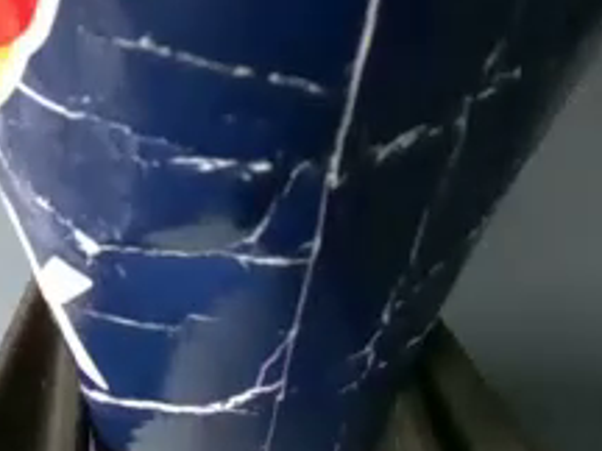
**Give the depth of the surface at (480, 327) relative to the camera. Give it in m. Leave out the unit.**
0.25

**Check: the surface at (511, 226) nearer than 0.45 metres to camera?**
Yes

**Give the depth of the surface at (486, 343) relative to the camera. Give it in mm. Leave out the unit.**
245

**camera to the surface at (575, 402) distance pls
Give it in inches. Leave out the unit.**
9

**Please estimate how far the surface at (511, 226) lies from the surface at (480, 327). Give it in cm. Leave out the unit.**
3

